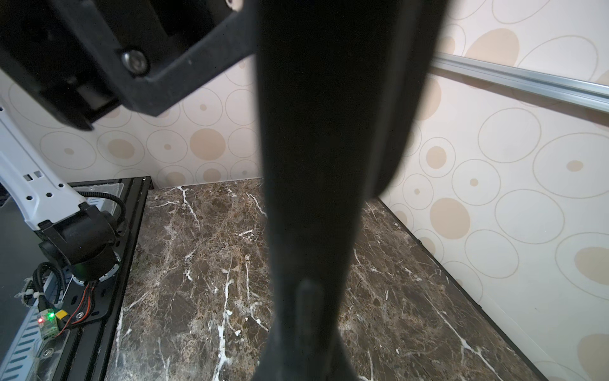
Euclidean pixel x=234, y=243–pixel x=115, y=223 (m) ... 0.230
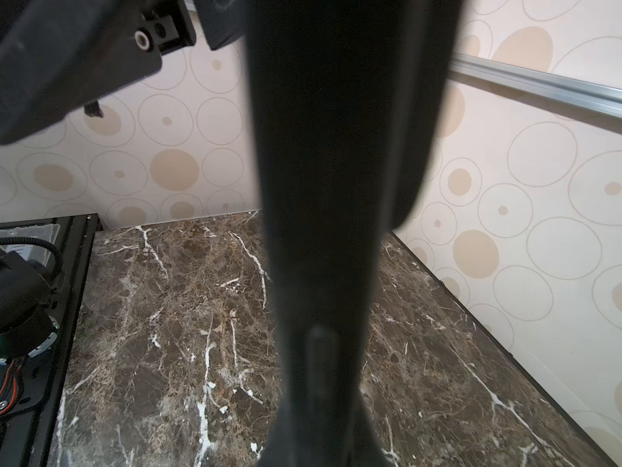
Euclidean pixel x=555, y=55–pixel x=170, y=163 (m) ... 0.778
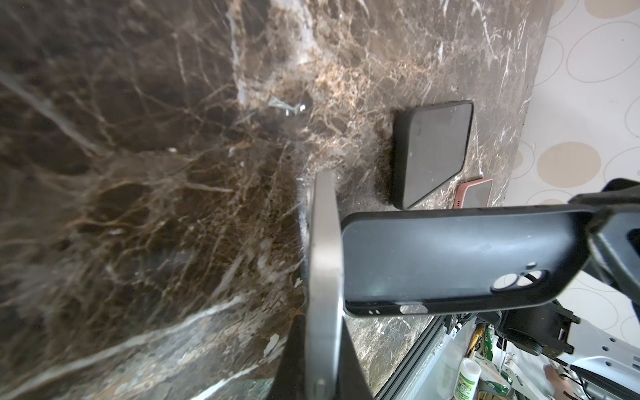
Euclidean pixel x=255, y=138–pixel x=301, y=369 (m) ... 0.080
